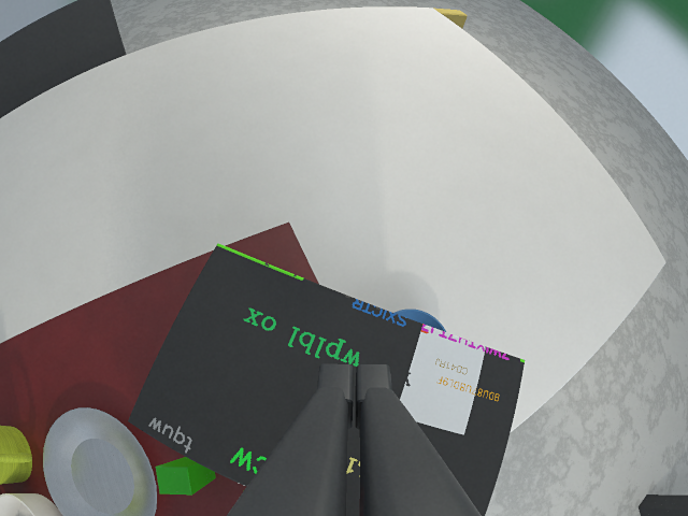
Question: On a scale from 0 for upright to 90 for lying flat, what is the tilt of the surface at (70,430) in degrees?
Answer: 64

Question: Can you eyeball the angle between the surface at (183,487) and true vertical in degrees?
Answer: 90

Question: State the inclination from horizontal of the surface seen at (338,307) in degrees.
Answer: 0

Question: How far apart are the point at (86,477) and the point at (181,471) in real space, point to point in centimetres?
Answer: 18

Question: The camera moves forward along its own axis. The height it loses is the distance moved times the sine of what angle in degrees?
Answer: 63

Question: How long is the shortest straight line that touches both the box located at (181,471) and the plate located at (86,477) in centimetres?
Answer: 3

